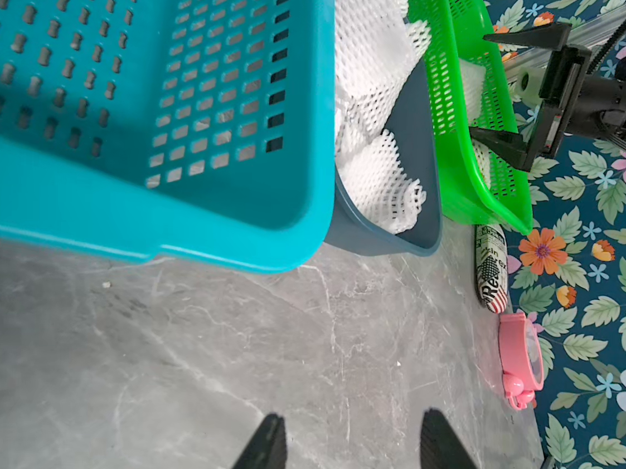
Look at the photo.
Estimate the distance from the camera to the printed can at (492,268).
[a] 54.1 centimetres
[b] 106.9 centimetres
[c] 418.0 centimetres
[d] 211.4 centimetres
a
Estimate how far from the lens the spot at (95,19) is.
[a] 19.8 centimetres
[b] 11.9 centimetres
a
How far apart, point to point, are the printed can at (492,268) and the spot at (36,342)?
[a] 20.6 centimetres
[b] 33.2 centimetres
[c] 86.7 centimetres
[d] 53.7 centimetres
d
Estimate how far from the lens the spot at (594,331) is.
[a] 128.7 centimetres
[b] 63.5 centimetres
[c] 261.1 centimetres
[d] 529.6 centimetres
b
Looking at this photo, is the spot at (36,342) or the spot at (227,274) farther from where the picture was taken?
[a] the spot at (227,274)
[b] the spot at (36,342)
a
